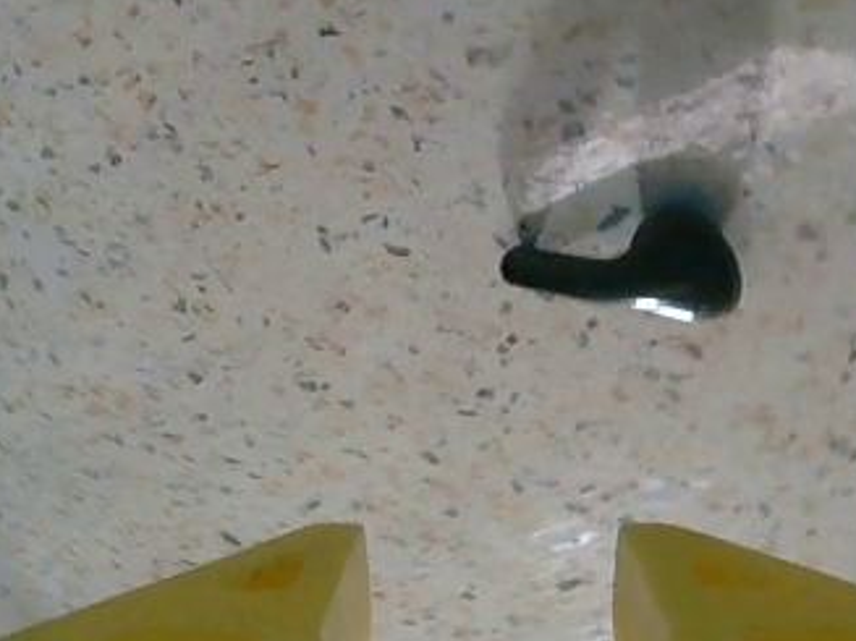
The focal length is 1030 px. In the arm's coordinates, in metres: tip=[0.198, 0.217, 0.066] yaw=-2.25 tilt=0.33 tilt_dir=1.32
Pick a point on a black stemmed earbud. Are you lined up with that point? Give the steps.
Black stemmed earbud: pixel (629, 265)
Spot straight below the gripper: (600, 260)
Offset right in the image ~ 0.004 m
Offset up in the image ~ 0.000 m
Image right, in the arm's axes = (cos(yaw), sin(yaw)) = (cos(-2.25), sin(-2.25)) = (-0.628, -0.778)
Image up, in the arm's axes = (-sin(yaw), cos(yaw)) = (0.778, -0.628)
Move = offset right * image right + offset up * image up = 0.004 * (-0.628, -0.778) + 0.000 * (0.778, -0.628) = (-0.003, -0.003) m
Goal = tip + move = (0.198, 0.217) + (-0.003, -0.003) = (0.195, 0.214) m
Length of the move = sqrt((-0.003)**2 + (-0.003)**2) = 0.004 m
Lined up (within 0.02 m)? 0.004 < 0.02, so yes
